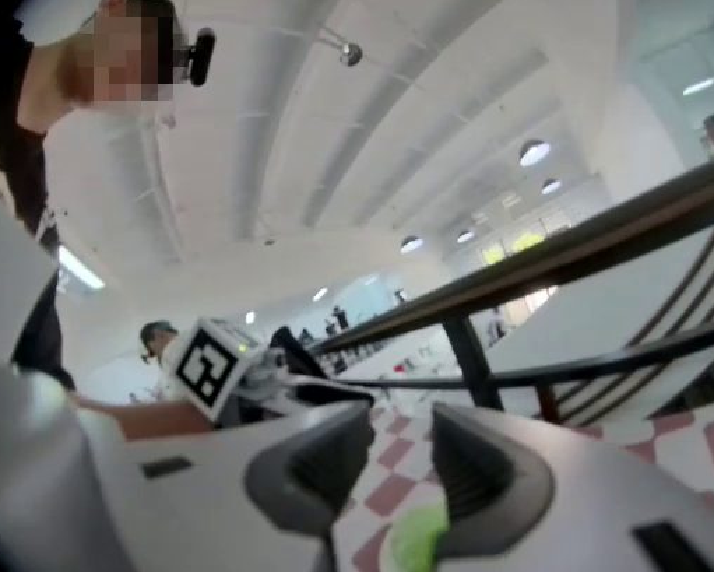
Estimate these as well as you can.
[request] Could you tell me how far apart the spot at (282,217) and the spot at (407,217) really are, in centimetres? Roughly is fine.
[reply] 364 centimetres
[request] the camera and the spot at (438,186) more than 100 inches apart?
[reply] yep
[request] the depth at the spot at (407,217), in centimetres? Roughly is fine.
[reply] 631 centimetres
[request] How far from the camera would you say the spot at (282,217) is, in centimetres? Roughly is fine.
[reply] 468 centimetres
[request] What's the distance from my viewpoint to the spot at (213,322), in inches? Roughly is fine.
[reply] 7 inches
